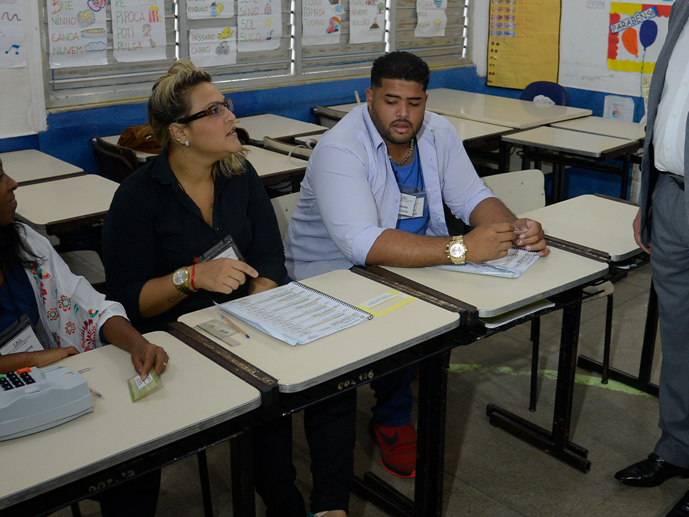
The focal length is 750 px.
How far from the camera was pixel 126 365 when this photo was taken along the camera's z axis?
5.27 feet

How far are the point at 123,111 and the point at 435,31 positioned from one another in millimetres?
2580

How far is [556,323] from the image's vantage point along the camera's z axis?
3.62 m

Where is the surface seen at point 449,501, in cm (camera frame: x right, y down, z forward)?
(32, 75, 232)

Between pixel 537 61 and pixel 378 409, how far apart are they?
3.85m

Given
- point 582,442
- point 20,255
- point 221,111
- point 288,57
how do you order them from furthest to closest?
1. point 288,57
2. point 582,442
3. point 221,111
4. point 20,255

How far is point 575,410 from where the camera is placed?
2878 millimetres

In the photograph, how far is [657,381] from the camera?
304cm

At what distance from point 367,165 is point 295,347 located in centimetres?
87

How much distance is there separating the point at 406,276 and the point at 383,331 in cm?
39

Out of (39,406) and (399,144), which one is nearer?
(39,406)

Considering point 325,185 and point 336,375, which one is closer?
point 336,375

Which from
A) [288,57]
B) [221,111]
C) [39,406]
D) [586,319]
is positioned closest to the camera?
[39,406]

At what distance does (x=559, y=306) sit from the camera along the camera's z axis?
216 centimetres

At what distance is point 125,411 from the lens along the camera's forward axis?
1418mm

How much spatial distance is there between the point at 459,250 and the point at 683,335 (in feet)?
2.37

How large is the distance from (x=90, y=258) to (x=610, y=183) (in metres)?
3.66

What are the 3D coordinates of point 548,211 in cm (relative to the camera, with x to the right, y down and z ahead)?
(74, -17, 272)

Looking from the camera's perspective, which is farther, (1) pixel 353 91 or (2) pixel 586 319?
(1) pixel 353 91

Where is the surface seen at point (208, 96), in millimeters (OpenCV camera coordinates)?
(-382, -455, 2108)

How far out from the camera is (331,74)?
201 inches

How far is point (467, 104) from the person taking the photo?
5121mm

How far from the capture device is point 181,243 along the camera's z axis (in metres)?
2.11
